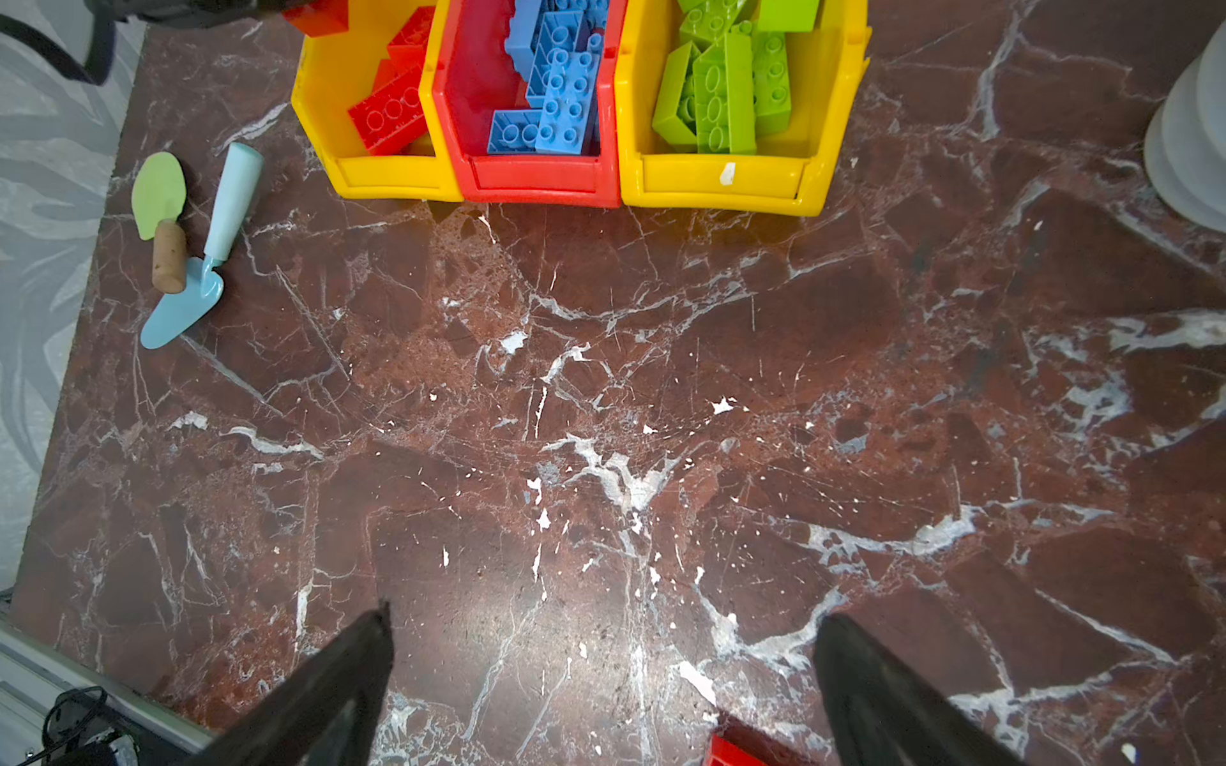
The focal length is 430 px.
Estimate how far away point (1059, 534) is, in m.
0.224
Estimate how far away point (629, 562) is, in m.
0.283
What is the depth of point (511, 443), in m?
0.316
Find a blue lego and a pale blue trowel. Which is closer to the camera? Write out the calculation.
Blue lego: pixel (517, 123), depth ≈ 32.1 cm
Pale blue trowel: pixel (181, 307), depth ≈ 41.0 cm
Depths: 32.1 < 41.0
Answer: blue lego
